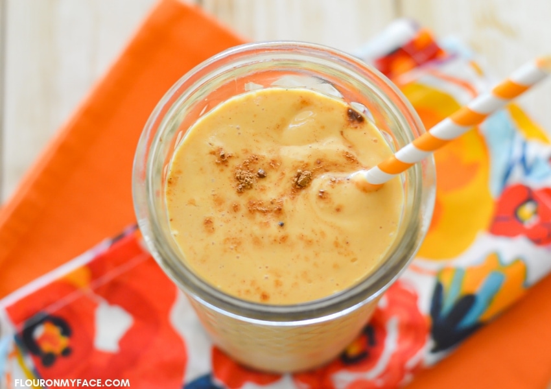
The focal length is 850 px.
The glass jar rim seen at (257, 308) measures four inches across.
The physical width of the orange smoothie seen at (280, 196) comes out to three inches.
